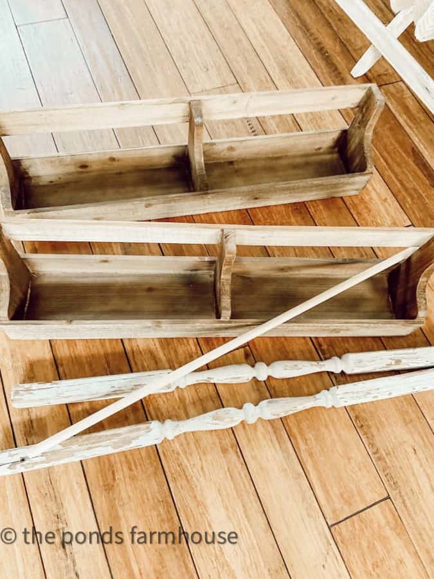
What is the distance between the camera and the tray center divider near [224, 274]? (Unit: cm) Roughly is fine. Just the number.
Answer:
125
